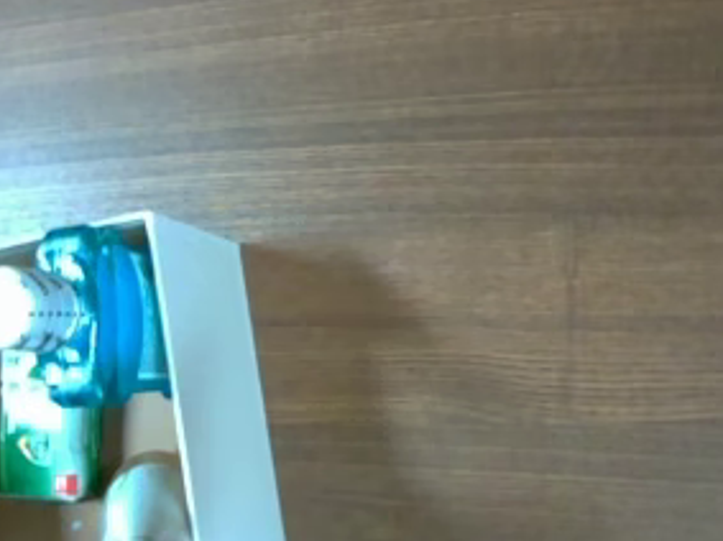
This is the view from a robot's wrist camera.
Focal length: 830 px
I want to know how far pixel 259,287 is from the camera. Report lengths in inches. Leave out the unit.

18.2

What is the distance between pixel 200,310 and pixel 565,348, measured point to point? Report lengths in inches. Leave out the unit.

7.2

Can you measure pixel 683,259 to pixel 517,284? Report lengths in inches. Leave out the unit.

3.3

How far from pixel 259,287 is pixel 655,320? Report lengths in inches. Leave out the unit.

8.3

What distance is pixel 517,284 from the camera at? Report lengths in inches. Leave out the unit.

16.9

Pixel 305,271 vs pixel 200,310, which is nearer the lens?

pixel 200,310

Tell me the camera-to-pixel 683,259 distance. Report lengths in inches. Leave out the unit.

16.2

